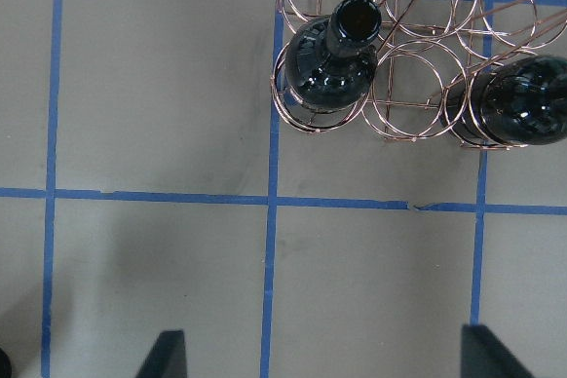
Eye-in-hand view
The lateral offset of the bottle at (330, 62) from the gripper fingertips is two centimetres to the right.
Projected onto the approach axis, the distance from the fingertips to the bottle at (330, 62) comes to seventeen centimetres.
